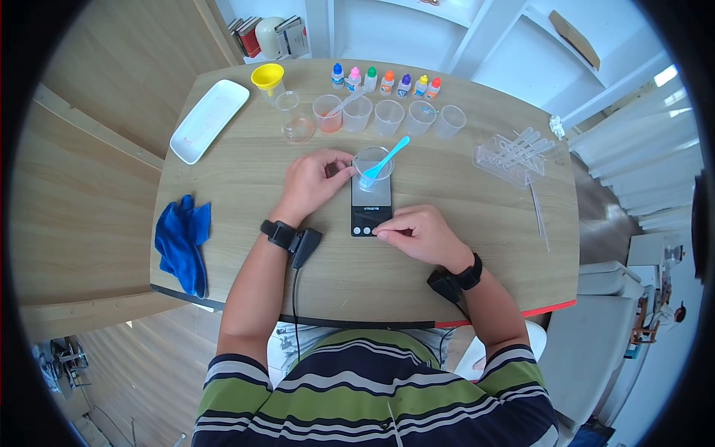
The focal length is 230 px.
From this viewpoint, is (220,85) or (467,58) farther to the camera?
(467,58)

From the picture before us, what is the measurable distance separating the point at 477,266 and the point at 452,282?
2.04 inches

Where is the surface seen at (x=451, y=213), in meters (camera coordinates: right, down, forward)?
(0.180, -0.026, 0.421)

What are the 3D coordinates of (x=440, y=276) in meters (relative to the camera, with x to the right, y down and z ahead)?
(0.137, 0.084, 0.365)

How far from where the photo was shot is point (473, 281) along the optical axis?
33.3cm

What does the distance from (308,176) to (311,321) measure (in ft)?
0.841

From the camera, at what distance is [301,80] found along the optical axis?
0.450 meters

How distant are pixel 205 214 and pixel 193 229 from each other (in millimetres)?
41

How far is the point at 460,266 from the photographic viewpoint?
0.334 metres

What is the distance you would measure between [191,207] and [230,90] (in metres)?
0.285

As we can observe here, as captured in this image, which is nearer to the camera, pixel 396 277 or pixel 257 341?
pixel 257 341

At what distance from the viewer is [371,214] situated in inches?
15.61

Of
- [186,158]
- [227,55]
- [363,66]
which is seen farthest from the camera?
[227,55]

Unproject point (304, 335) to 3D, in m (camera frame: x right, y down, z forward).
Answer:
(-0.131, 0.262, 0.495)

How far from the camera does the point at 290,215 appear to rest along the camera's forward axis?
13.48 inches

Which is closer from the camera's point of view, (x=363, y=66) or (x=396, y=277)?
(x=396, y=277)

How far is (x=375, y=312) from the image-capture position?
393 millimetres

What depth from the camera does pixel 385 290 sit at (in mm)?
401

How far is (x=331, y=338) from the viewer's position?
471 mm

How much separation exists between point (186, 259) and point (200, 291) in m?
0.069

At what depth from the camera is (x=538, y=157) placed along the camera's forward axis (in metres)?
0.350

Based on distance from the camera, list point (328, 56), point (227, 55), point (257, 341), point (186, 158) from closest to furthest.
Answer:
point (257, 341) < point (186, 158) < point (227, 55) < point (328, 56)

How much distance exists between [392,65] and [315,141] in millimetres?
303
